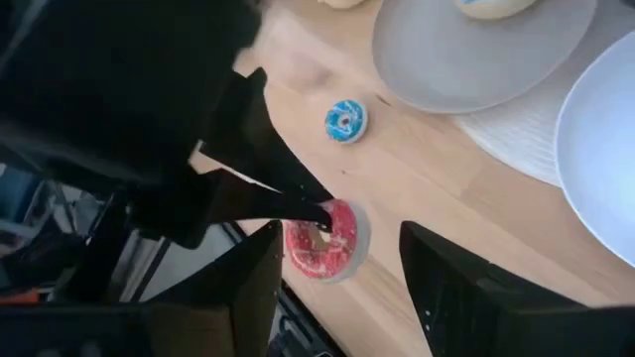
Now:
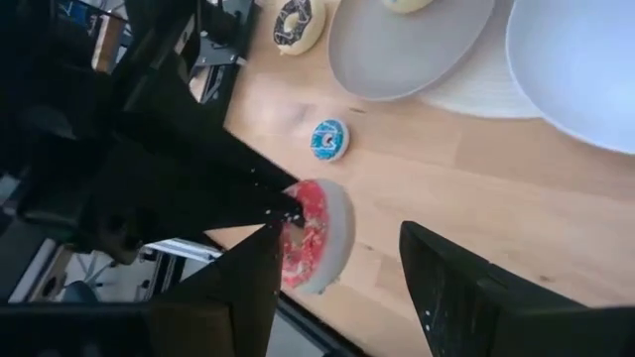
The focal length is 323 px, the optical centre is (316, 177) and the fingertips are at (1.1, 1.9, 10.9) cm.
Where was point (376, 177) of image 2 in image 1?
[381, 176]
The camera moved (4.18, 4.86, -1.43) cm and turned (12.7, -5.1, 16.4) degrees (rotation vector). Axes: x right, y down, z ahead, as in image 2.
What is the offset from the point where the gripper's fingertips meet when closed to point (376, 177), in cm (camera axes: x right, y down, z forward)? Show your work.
In image 1: (381, 176)
Lens distortion: small
Corrected for the turn = (381, 176) rotated by (-12.7, 5.1, -16.4) degrees = (420, 225)
Shift in y = 225 - 177 = 48 px
Pixels from centre = 225 - 177 = 48 px
Depth = (focal length * move down - pixels from centre * move ahead) / shift = (323 * 4.86 - 48 * (-1.43)) / 48 = (1569.78 - (-68.64)) / 48 = 1638.42 / 48 = 34.1 cm
Right of the camera = (x - centre x) * depth / focal length = (376 - 316) * 34.1 / 323 = 6.3 cm
Down from the camera = (y - centre y) * depth / focal length = (177 - 177) * 34.1 / 323 = 0.0 cm
From the fingertips = (right, down, depth) - fingertips = (6.3, 0.0, 34.1) - (1.1, 1.9, 10.9) = (5.2, -1.9, 23.2) cm
Between the fingers? no
